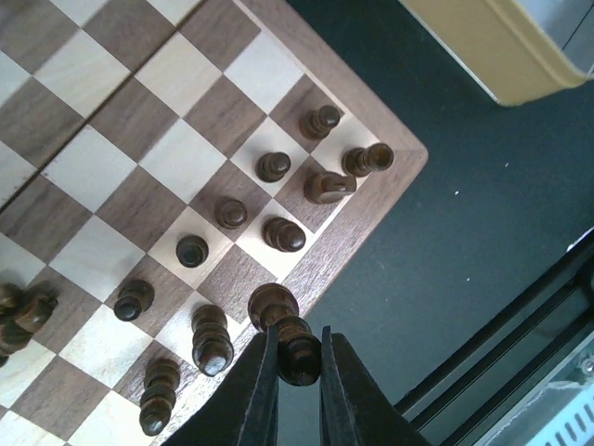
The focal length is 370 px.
Which is at a greater distance from the camera, the surface at (108,179) or the surface at (407,150)?
A: the surface at (407,150)
B: the surface at (108,179)
-> A
Identify whichever of the surface at (388,60) and the surface at (199,321) lies farther from the camera.
A: the surface at (388,60)
B: the surface at (199,321)
-> A
Which is closer: the surface at (362,56), the surface at (51,164)?
A: the surface at (362,56)
B: the surface at (51,164)
-> B
